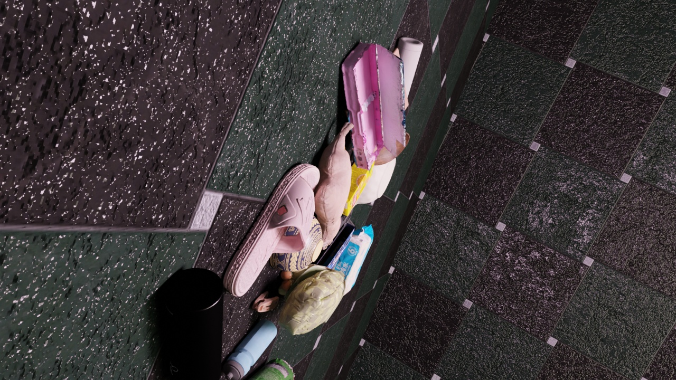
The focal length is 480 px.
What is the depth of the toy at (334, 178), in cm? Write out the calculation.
Opposite edges: (341, 128), (326, 248)
Physical size ≈ 22.9 cm
Size in pixels = √((341 − 326)² + (248 − 128)²) = 121 px
Depth = focal length × physical size / size in pixels = 480 × 22.9 / 121 = 90.8 cm
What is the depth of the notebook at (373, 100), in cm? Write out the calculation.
Opposite edges: (371, 44), (375, 155)
Physical size ≈ 22.4 cm
Size in pixels = √((375 − 371)² + (155 − 44)²) = 111 px
Depth = focal length × physical size / size in pixels = 480 × 22.4 / 111 = 96.9 cm
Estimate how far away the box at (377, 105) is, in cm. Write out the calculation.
Opposite edges: (362, 43), (367, 168)
Physical size ≈ 21.8 cm
Size in pixels = √((367 − 362)² + (168 − 43)²) = 125 px
Depth = focal length × physical size / size in pixels = 480 × 21.8 / 125 = 83.7 cm
